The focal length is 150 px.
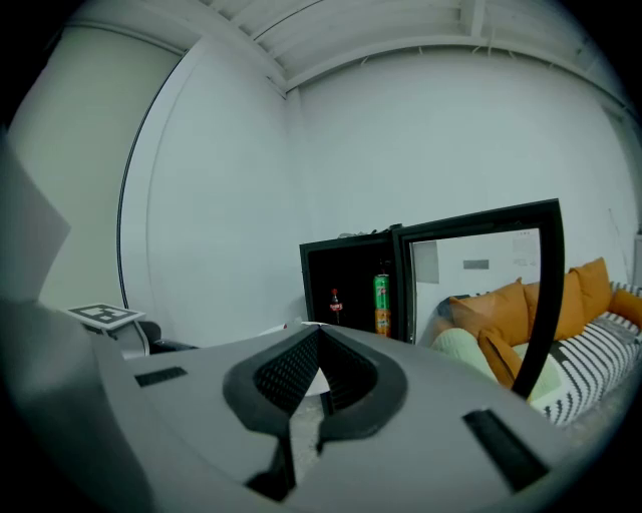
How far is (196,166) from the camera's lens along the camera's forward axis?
0.523m

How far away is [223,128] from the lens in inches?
24.08

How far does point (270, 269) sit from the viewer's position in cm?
80.0

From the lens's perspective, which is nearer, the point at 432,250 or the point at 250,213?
the point at 432,250

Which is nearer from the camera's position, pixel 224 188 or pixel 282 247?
pixel 224 188

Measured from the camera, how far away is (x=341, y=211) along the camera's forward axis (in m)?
0.875

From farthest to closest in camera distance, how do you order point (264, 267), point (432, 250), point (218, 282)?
1. point (264, 267)
2. point (218, 282)
3. point (432, 250)

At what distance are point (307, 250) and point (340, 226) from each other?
40.9 centimetres

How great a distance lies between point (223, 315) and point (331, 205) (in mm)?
819

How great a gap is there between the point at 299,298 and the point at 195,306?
586 millimetres

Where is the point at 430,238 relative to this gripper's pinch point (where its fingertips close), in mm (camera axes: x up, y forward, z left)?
(90, 210, -268)

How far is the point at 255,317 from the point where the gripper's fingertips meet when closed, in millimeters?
721

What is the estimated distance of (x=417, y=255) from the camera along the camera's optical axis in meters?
0.359

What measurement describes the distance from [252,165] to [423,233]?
35.23 inches

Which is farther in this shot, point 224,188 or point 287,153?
point 287,153

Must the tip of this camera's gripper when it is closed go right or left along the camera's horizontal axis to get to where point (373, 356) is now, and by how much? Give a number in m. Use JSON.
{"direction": "right", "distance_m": 0.033}

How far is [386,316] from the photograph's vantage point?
17.67 inches

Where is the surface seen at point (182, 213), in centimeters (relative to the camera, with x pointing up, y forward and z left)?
(16.8, 48.6, 57.8)

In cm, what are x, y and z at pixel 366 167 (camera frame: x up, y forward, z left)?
(49.9, 78.4, -25.9)

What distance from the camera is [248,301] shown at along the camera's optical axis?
678mm

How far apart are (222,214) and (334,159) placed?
0.730 meters

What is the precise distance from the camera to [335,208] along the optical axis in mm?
889

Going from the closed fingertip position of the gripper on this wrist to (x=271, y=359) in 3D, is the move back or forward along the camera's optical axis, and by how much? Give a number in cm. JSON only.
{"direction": "back", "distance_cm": 4.7}

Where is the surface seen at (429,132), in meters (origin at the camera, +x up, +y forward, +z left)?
(0.677, 0.597, -0.601)

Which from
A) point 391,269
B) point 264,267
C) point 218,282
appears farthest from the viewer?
point 264,267

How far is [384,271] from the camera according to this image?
47.8cm

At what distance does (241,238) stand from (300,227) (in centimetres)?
41.0
